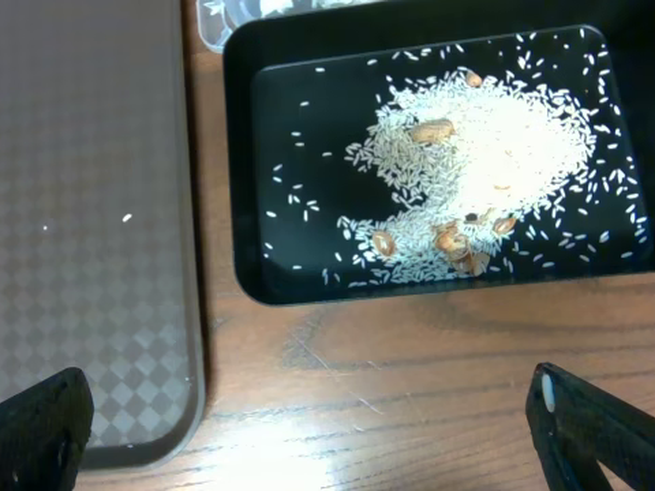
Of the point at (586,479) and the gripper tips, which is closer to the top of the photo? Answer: the gripper tips
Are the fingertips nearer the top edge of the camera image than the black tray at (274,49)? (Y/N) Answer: N
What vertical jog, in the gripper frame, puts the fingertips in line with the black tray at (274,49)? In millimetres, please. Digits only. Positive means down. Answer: -66
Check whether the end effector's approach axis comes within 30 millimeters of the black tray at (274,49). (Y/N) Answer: N
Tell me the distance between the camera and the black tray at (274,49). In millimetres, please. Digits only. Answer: 308
